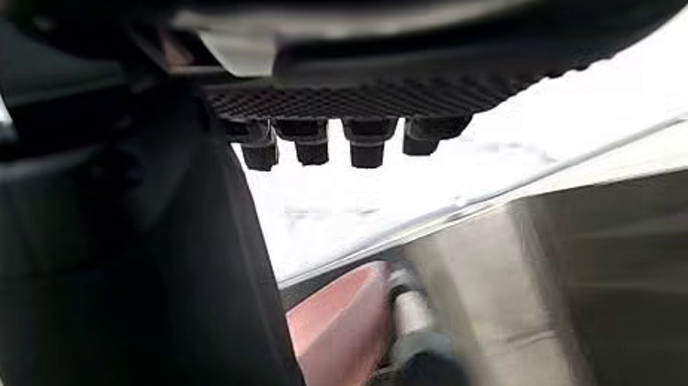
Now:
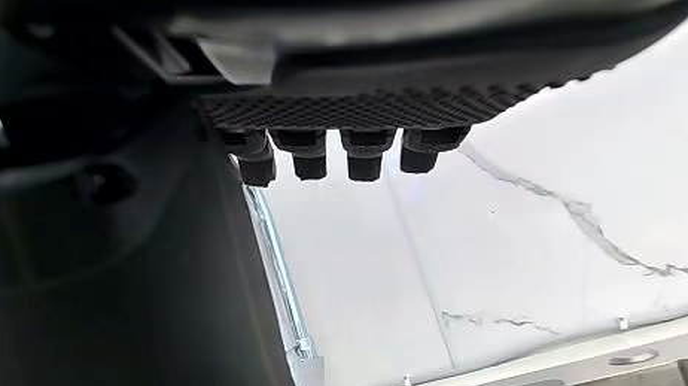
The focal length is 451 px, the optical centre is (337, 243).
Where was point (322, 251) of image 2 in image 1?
hidden
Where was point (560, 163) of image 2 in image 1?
hidden
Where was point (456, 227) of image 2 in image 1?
hidden
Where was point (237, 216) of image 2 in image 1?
on the gripper
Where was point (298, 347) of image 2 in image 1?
hidden
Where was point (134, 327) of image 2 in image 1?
on the gripper
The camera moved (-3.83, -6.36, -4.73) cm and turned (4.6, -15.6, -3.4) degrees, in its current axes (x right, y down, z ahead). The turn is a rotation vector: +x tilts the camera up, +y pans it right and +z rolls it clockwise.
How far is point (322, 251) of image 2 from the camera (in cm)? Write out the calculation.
Same point in image 1: hidden, so can't triangulate
Depth ≈ 52.0 cm
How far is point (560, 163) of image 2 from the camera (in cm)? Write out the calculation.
Same point in image 1: hidden, so can't triangulate
Depth ≈ 43.1 cm
